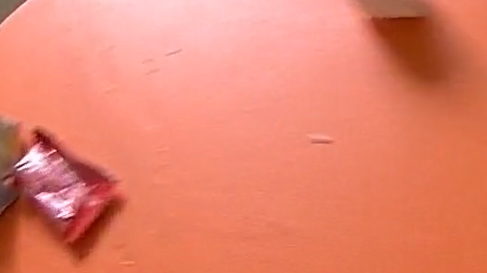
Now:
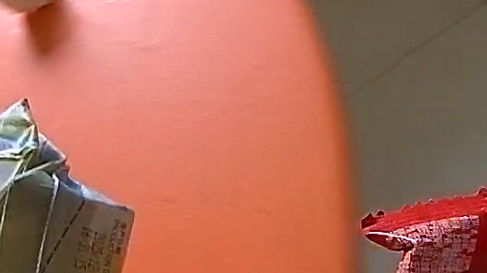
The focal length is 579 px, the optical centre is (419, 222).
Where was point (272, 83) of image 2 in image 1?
out of view
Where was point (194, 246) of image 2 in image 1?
out of view
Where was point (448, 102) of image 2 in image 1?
out of view
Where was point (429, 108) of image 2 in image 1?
out of view
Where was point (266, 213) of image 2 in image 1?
out of view
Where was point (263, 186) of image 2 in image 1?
out of view
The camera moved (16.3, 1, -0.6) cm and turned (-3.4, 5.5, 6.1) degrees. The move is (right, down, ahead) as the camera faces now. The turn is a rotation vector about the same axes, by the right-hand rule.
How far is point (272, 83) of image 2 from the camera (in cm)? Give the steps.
Same point in image 1: out of view, so can't triangulate
Estimated depth ≈ 21.5 cm
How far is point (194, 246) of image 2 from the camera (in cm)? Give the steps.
Same point in image 1: out of view, so can't triangulate
Estimated depth ≈ 19.5 cm
